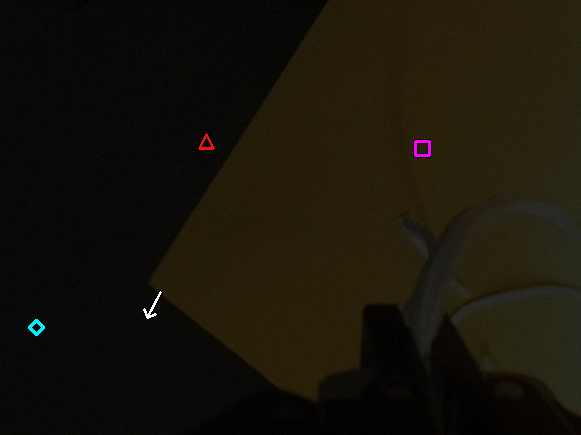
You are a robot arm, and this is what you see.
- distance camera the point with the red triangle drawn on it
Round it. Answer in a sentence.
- In camera coordinates, the point with the red triangle drawn on it has a depth of 1.8 m.
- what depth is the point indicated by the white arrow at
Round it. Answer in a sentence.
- The camera is separated from the point indicated by the white arrow by 2.0 m.
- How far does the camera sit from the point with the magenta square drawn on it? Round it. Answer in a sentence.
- The estimated depth of the point with the magenta square drawn on it from the camera is 0.6 m.
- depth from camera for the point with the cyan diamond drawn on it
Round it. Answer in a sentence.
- The estimated depth of the point with the cyan diamond drawn on it from the camera is 2.1 m.
